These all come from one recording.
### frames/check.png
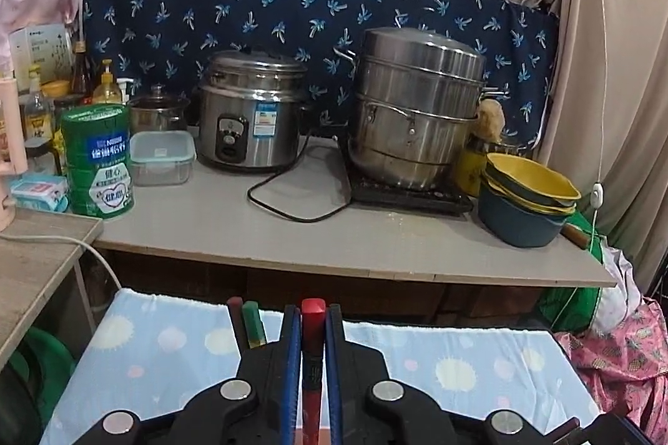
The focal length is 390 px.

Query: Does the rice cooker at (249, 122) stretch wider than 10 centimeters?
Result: Yep
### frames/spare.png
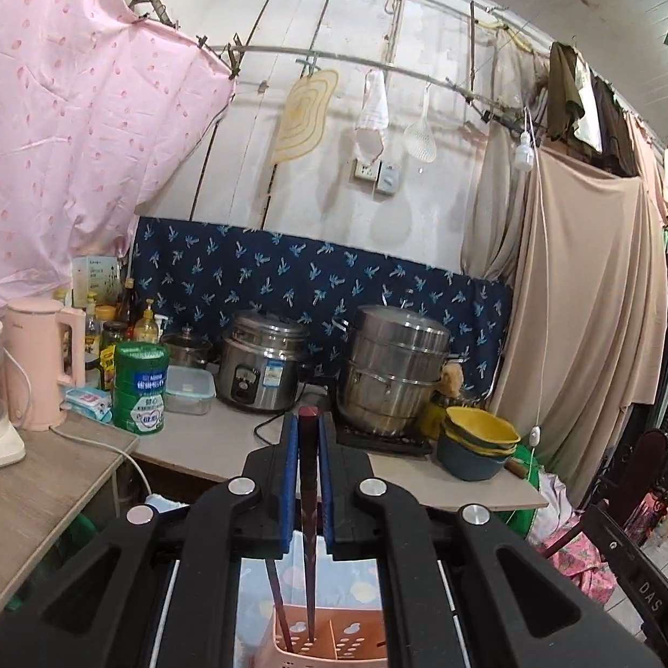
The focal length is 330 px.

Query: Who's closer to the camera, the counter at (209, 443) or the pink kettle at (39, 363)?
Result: The pink kettle
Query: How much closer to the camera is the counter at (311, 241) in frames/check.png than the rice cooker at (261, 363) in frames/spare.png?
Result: 22 centimeters
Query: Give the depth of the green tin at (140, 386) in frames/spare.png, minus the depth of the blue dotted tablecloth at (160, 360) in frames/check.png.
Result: 23 centimeters
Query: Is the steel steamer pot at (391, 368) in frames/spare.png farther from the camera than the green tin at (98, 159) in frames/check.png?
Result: Yep
